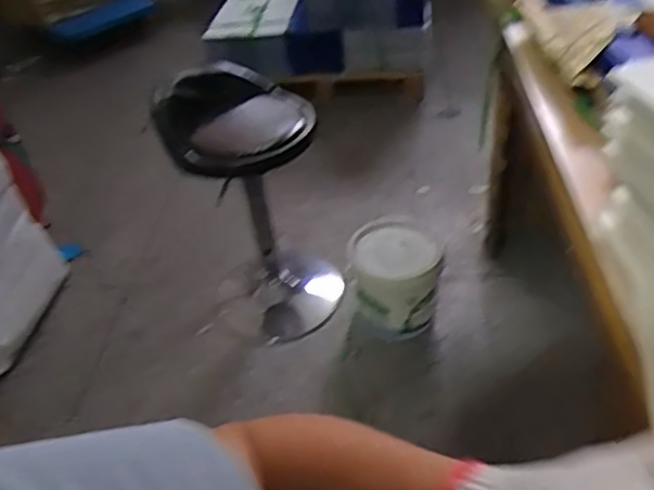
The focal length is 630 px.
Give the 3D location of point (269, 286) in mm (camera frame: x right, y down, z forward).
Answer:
(-161, 117, 1767)

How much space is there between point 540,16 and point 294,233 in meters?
1.284

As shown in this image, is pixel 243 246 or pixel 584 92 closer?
pixel 584 92

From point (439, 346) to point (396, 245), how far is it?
0.302 m

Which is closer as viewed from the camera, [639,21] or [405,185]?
[639,21]

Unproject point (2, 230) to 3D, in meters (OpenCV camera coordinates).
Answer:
(-0.836, -0.038, 1.625)

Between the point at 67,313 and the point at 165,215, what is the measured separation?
1.361 feet

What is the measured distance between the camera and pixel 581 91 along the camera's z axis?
0.884m

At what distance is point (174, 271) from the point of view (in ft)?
6.725

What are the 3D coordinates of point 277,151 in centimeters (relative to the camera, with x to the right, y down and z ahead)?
(-11.3, -21.3, 143.1)

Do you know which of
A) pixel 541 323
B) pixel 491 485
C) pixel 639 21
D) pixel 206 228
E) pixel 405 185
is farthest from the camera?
pixel 405 185

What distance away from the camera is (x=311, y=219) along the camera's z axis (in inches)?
87.51

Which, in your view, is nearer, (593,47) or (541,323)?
(593,47)

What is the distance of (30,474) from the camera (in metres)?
0.215

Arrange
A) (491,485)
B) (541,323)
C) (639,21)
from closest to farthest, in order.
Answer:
(491,485)
(639,21)
(541,323)

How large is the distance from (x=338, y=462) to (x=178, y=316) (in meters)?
1.621

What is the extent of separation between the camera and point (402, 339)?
1691 mm

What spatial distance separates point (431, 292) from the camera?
1597mm

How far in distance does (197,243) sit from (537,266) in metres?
1.028

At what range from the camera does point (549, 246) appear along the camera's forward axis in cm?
182.1

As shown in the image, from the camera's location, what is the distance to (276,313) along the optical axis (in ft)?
5.764

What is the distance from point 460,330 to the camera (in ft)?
5.851

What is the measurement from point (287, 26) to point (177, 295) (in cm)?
124.1
